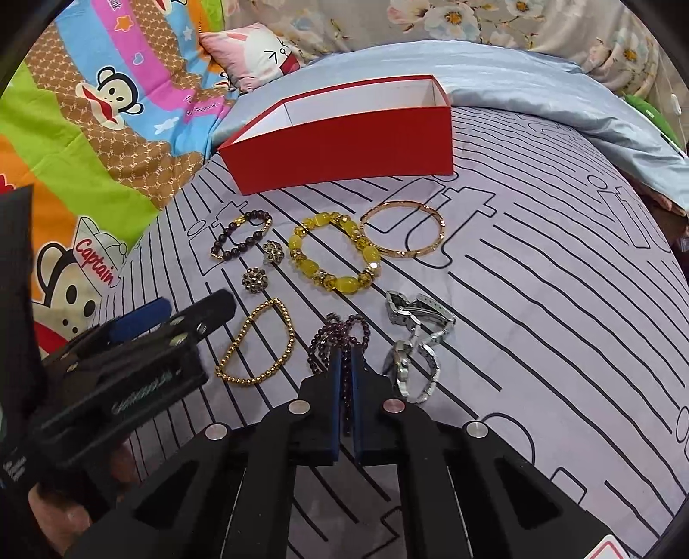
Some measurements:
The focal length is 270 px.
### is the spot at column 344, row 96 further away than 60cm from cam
no

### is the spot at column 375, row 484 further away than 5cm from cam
yes

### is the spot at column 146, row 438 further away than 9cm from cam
yes

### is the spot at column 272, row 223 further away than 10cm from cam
yes

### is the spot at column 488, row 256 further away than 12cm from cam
yes

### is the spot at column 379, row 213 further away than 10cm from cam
yes

